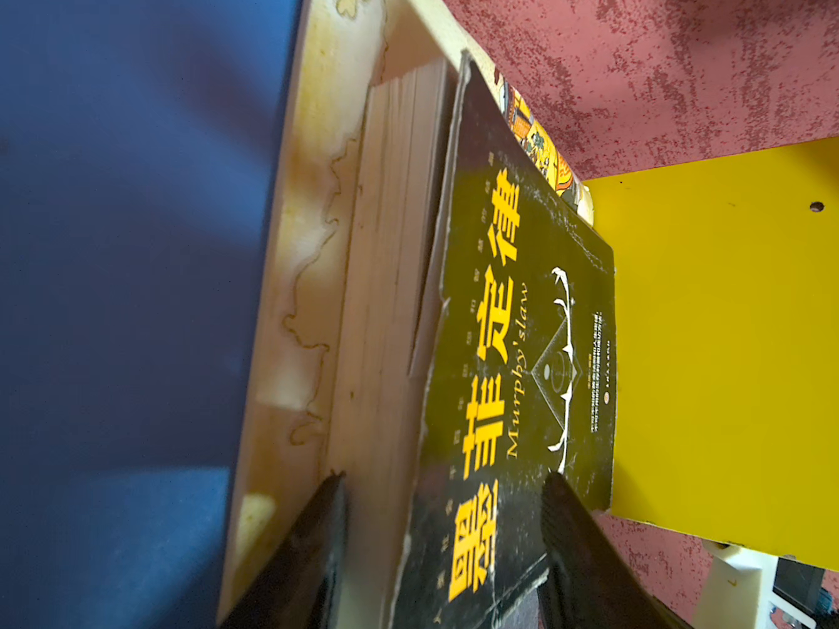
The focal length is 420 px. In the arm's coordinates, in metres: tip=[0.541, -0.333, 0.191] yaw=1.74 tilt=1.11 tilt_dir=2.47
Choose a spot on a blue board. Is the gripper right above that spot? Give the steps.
Blue board: pixel (72, 26)
Spot straight below the gripper: (429, 498)
Offset right in the image: about -0.067 m
Offset up in the image: about 0.079 m
Image right, in the arm's axes = (cos(yaw), sin(yaw)) = (cos(1.74), sin(1.74)) = (-0.168, 0.986)
Image up, in the arm's axes = (-sin(yaw), cos(yaw)) = (-0.986, -0.168)
Move = offset right * image right + offset up * image up = -0.067 * (-0.168, 0.986) + 0.079 * (-0.986, -0.168) = (-0.067, -0.079) m
Goal = tip + move = (0.541, -0.333) + (-0.067, -0.079) = (0.474, -0.412) m
Distance to move = sqrt((-0.067)^2 + (-0.079)^2) = 0.104 m
Lined up (within 0.02 m)? 0.104 >= 0.02, so no
